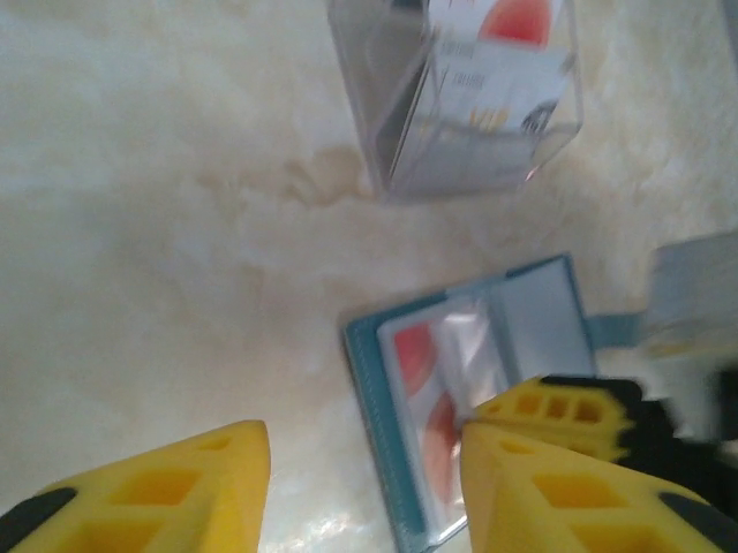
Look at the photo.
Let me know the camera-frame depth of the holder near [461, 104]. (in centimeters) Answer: ~19.1 cm
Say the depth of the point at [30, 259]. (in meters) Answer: ~0.132 m
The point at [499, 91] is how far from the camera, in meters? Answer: ~0.200 m
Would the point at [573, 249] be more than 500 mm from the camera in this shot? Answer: nope
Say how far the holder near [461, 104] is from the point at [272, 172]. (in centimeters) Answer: ~8.5 cm
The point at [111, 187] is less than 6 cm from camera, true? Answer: nope
